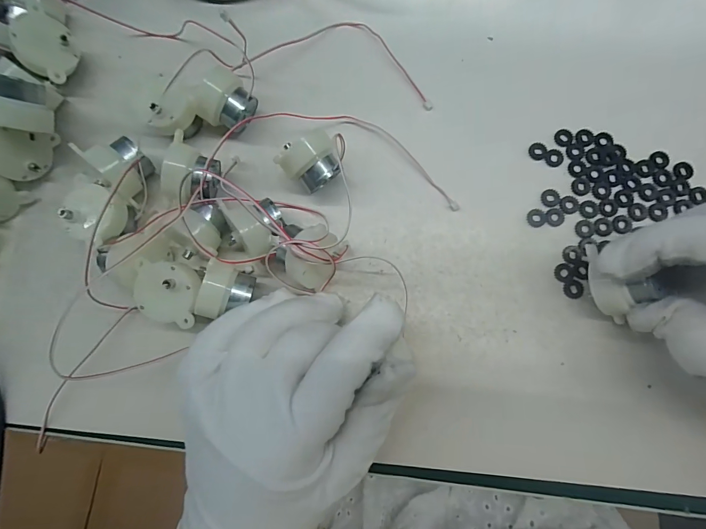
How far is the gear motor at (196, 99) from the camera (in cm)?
21.4
